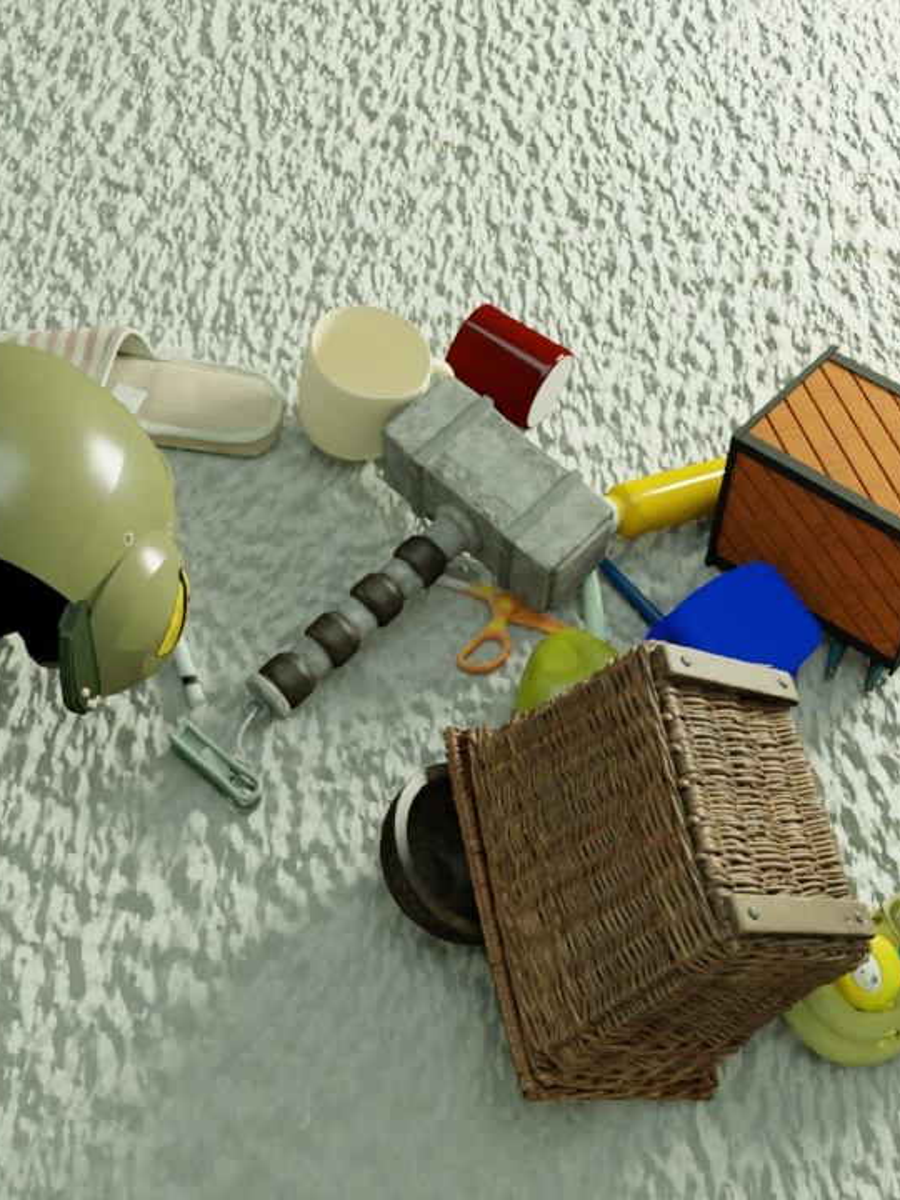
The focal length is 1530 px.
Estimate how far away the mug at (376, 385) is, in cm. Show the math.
Opposite edges: (414, 325), (313, 444)
Actual span: about 12.2 cm
Span in the image = sqrt((414 - 313)^2 + (444 - 325)^2) = 156 px
Depth = focal length * actual span / span in the image = 1530 * 12.2 / 156 = 119.7 cm
